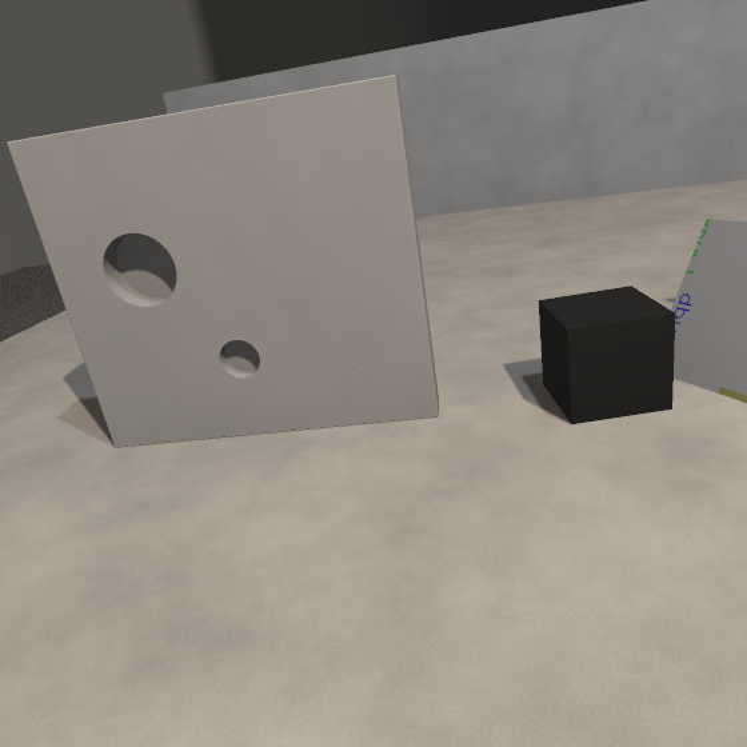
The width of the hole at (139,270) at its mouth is 4.0 centimeters.
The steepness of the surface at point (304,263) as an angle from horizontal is 90°.
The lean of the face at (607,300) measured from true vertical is 90°.
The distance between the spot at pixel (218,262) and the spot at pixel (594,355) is 19.6 centimeters.
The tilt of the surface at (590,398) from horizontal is 90°.
